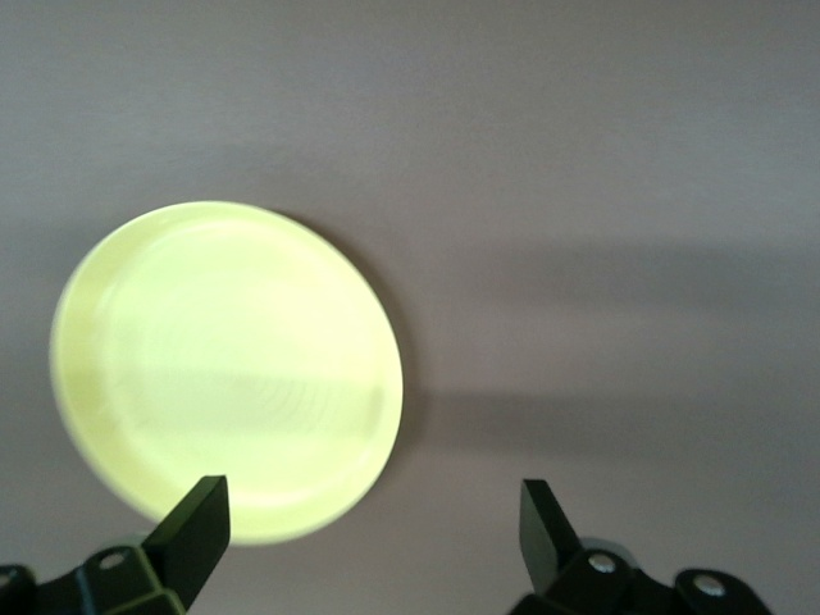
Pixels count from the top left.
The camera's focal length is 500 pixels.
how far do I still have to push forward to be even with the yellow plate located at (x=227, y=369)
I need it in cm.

10.6 cm.

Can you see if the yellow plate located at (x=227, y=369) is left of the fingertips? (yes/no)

Yes.

